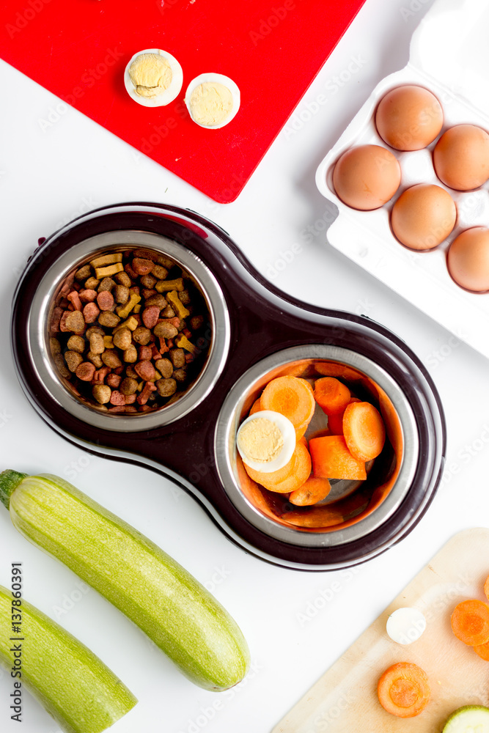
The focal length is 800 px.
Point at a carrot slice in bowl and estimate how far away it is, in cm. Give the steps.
Position in the image: (364, 430)
Edge pixels: (358, 402), (369, 459)
Size in the image = sqrt((369 - 358)**2 + (459 - 402)**2) = 58 px
Physical size ~ 3.7 cm
Depth = focal length * physical size / size in the image = 800 * 3.7 / 58 = 51.0 cm
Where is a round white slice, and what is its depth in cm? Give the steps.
Position in the image: (266, 440)
Edge pixels: (266, 410), (266, 473)
Size in the image = 473 - 410 = 63 px
Physical size ~ 4.0 cm
Depth = focal length * physical size / size in the image = 800 * 4.0 / 63 = 50.8 cm
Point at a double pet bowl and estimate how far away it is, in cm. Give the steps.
Position in the image: (234, 385)
Edge pixels: (32, 256), (425, 509)
Size in the image = sqrt((425 - 32)**2 + (509 - 256)**2) = 467 px
Physical size ~ 29.9 cm
Depth = focal length * physical size / size in the image = 800 * 29.9 / 467 = 51.2 cm
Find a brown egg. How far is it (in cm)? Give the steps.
Position in the image: (423, 216)
Edge pixels: (402, 243), (444, 189)
Size in the image = sqrt((444 - 402)**2 + (243 - 189)**2) = 68 px
Physical size ~ 4.6 cm
Depth = focal length * physical size / size in the image = 800 * 4.6 / 68 = 54.1 cm
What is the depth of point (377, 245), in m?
0.55
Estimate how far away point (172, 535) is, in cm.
58.1
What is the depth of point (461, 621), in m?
0.57
